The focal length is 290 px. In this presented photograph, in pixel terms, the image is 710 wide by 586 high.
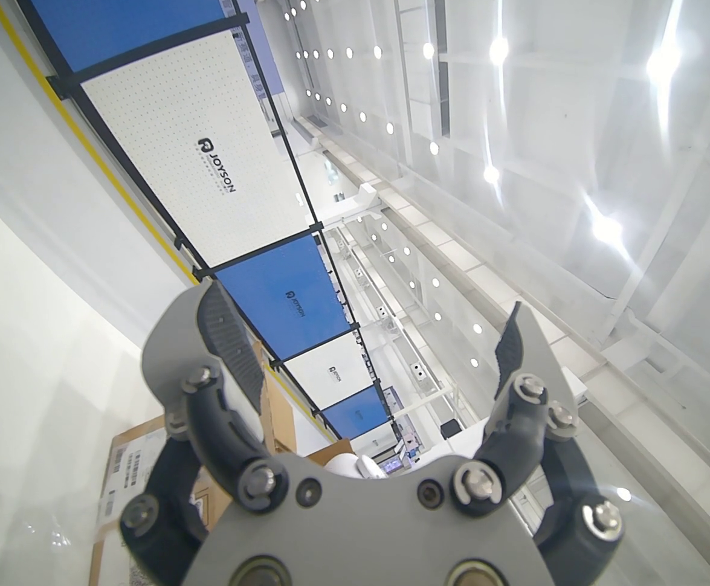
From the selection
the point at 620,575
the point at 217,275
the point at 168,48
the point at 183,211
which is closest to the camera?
the point at 168,48

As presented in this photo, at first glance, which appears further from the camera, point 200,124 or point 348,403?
point 348,403

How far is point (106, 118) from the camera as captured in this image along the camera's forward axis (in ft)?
5.741

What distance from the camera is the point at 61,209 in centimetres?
133.5

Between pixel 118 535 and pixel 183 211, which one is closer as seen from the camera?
pixel 118 535

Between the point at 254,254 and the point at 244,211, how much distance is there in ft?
1.329

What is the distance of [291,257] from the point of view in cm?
272.7

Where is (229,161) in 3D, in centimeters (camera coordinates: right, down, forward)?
(-91.7, -96.4, 211.2)

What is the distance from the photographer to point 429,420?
5.742 m

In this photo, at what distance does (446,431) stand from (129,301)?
571.8 cm

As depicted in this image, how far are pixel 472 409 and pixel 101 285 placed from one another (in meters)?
6.143

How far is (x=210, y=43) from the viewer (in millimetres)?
1683

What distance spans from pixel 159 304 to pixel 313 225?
134.6 centimetres

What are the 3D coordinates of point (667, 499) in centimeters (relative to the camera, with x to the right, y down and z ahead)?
(473.5, 317.6, 363.0)

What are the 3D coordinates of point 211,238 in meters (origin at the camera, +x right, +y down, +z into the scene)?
(-1.184, -0.454, 2.410)

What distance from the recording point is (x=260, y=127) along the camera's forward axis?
6.688 feet

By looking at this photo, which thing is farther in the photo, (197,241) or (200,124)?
(197,241)

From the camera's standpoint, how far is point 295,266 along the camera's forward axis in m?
2.799

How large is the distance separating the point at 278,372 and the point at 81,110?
2950mm

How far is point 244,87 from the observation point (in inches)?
73.71

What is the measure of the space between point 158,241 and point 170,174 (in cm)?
48.4

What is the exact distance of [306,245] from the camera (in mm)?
2705

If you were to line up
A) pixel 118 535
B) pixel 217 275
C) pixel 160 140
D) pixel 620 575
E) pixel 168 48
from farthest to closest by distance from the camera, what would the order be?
pixel 620 575
pixel 217 275
pixel 160 140
pixel 168 48
pixel 118 535
